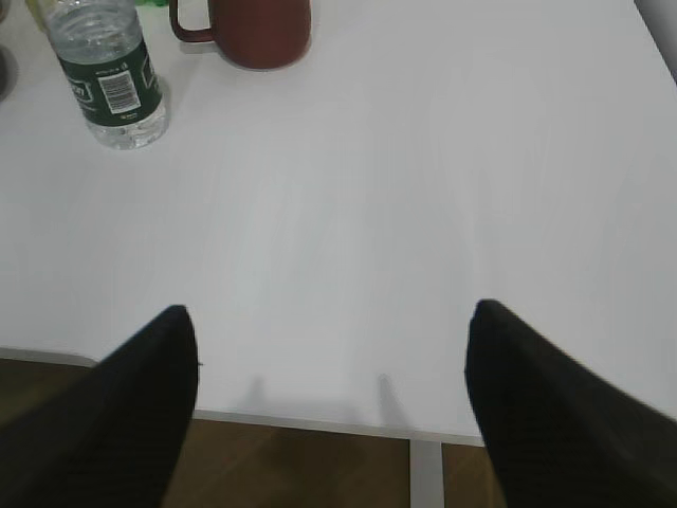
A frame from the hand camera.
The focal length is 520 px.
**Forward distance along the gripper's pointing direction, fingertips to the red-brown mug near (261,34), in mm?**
About 301 millimeters

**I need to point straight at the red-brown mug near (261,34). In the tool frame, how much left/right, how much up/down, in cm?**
Left: 4.7 centimeters and up: 4.9 centimeters

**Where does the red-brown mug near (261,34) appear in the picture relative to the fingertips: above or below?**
Above

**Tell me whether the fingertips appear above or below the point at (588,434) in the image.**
Above

